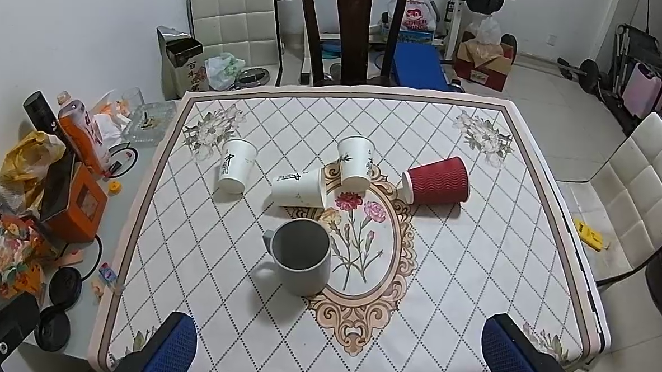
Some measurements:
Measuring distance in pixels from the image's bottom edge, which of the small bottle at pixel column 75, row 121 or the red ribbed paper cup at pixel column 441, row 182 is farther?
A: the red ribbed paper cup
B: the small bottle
B
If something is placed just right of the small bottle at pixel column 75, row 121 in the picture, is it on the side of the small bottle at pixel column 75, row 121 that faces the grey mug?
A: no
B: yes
B
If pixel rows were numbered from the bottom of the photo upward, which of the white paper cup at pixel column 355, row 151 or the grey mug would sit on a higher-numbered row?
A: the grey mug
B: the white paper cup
B
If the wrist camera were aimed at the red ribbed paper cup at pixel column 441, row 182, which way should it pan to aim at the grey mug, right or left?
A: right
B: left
B
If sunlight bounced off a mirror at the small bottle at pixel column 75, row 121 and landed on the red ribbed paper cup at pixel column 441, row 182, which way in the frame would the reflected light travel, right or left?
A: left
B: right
B
